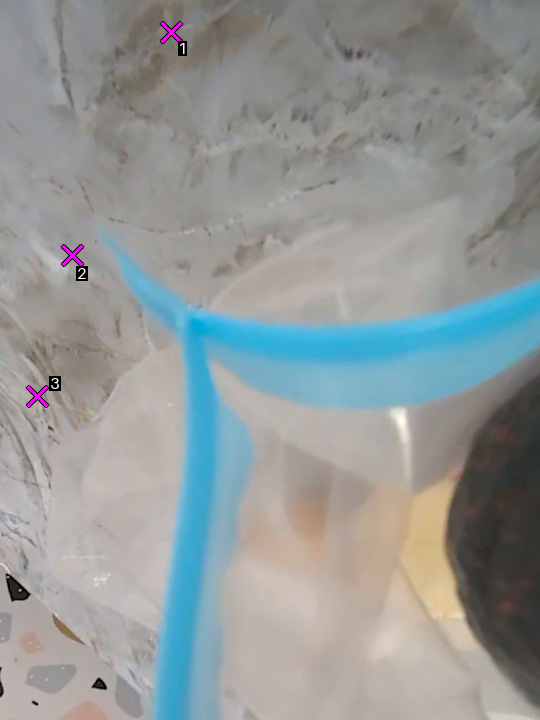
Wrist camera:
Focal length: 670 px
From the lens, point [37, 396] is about 385 mm away.
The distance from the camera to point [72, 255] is 334 mm.
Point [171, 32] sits 274 mm from the camera.
